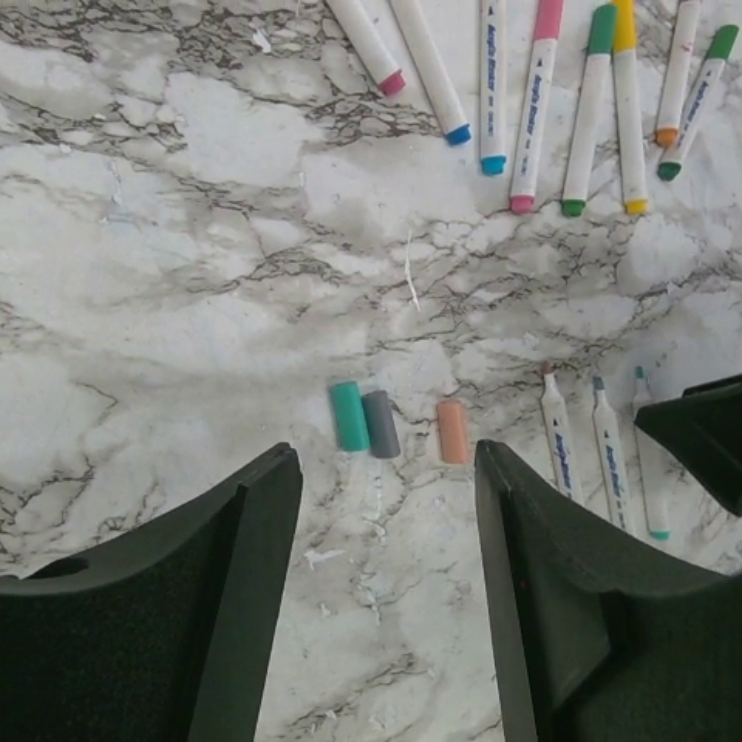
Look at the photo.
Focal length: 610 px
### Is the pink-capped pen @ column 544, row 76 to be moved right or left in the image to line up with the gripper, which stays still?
left

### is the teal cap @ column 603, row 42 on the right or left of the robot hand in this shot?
right

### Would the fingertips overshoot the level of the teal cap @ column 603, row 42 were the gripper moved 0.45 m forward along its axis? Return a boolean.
True

